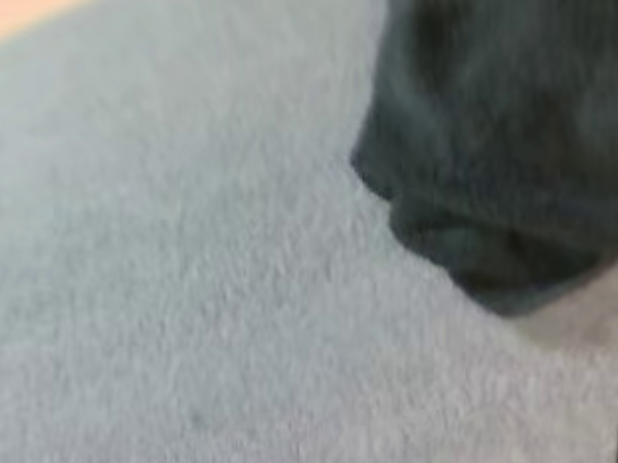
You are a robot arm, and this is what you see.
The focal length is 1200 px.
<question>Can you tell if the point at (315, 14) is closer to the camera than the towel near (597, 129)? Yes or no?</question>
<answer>no</answer>
